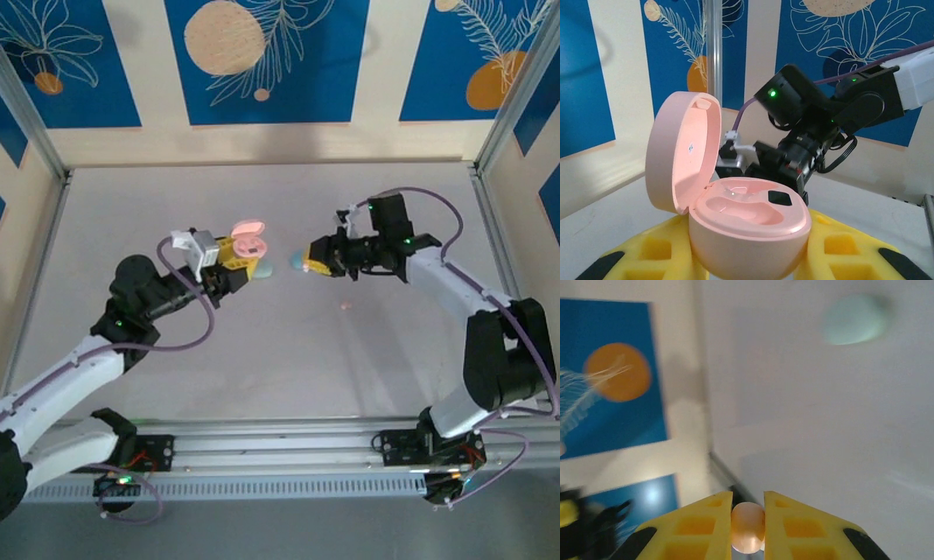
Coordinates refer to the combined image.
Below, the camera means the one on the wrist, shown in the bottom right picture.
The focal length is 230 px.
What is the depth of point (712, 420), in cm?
73.8
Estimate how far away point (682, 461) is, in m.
0.792
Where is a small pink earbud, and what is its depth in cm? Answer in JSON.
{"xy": [748, 530], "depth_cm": 7.8}
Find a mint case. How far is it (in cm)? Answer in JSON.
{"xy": [852, 319], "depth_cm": 20.2}
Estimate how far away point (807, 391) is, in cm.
30.8
